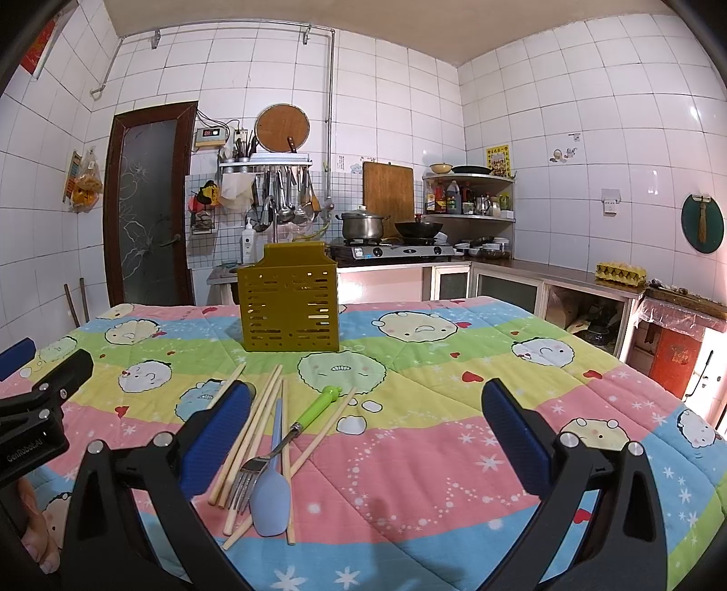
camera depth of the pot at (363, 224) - 5.0 feet
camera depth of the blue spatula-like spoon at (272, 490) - 0.5 feet
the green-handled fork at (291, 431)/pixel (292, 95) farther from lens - pixel (292, 95)
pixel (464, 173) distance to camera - 6.2 feet
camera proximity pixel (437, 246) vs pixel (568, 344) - pixel (568, 344)
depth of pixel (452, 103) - 6.8 feet
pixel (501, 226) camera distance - 6.6 feet
